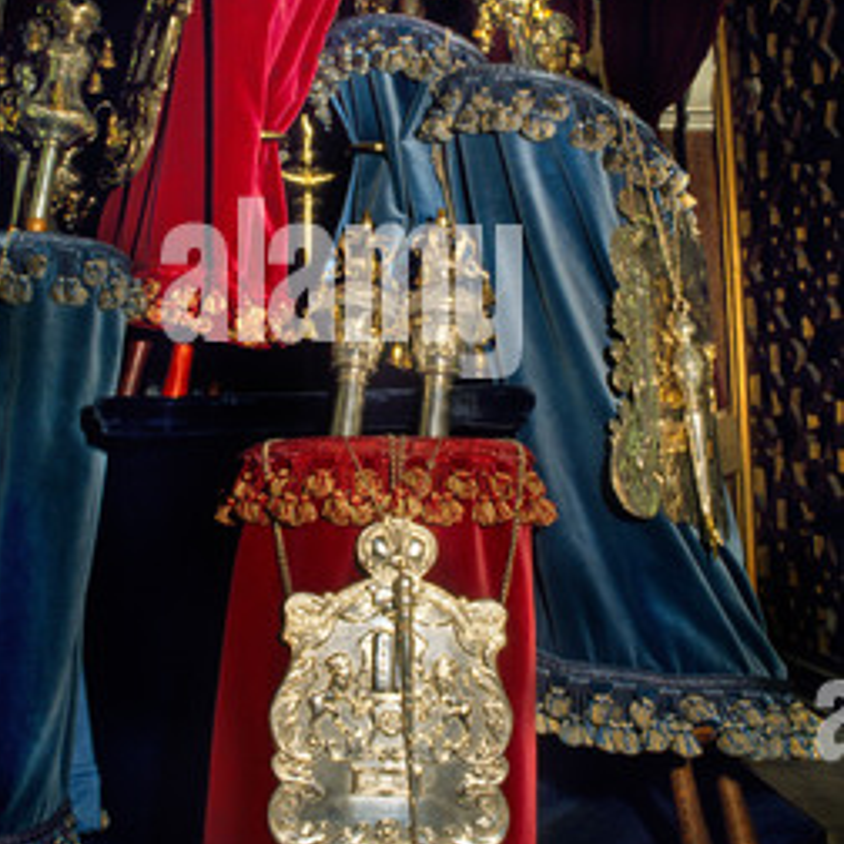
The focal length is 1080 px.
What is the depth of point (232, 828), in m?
1.06
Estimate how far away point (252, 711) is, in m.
1.09
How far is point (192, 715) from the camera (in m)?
1.45
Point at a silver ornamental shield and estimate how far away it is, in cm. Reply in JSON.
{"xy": [390, 715], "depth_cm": 107.6}
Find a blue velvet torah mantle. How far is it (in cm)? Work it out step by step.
Pixel: (597, 560)
Opposite edges: (410, 18), (698, 748)
Apparent size = sqrt((698 - 410)^2 + (748 - 18)^2) = 785 px
True size: about 101.7 cm
Depth = focal length * true size / apparent size = 1080 * 101.7 / 785 = 139.9 cm
